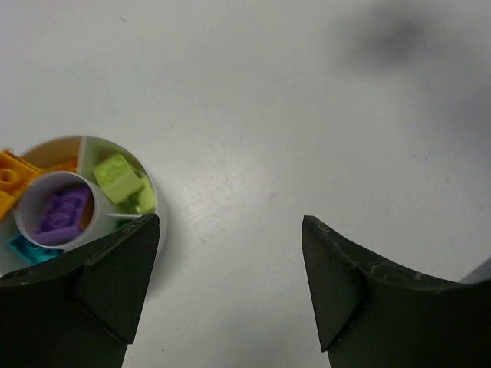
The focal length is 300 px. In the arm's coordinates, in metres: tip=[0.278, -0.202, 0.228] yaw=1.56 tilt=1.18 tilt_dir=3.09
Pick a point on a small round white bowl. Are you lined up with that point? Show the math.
Small round white bowl: pixel (151, 186)
Going straight down, the gripper lands at: (218, 253)
Offset right in the picture ≈ -0.068 m
Offset up in the picture ≈ 0.056 m
Picture right, in the arm's axes = (cos(yaw), sin(yaw)) = (cos(1.56), sin(1.56)) = (0.011, 1.000)
Picture up, in the arm's axes = (-sin(yaw), cos(yaw)) = (-1.000, 0.011)
Move = offset right * picture right + offset up * picture up = -0.068 * (0.011, 1.000) + 0.056 * (-1.000, 0.011) = (-0.057, -0.067) m
New position = tip + move = (0.278, -0.202) + (-0.057, -0.067) = (0.221, -0.269) m
Length of the move = sqrt((-0.057)^2 + (-0.067)^2) = 0.088 m
Lined up (within 0.02 m)? 0.088 >= 0.02, so no
